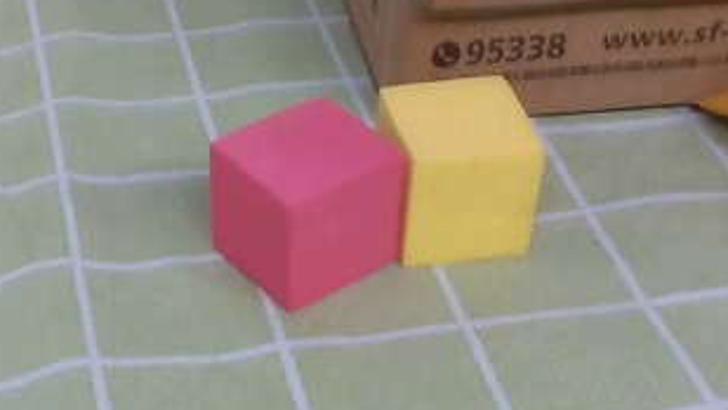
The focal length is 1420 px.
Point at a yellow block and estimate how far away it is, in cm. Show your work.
Position in the image: (470, 137)
Edge pixels: (454, 81), (475, 257)
Apparent size = sqrt((475 - 454)^2 + (257 - 81)^2) = 177 px
Physical size: about 4.9 cm
Distance = focal length * physical size / apparent size = 1420 * 4.9 / 177 = 39.3 cm
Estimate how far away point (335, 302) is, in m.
0.386
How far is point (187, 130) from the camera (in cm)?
45.1
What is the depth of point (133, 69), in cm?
47.9
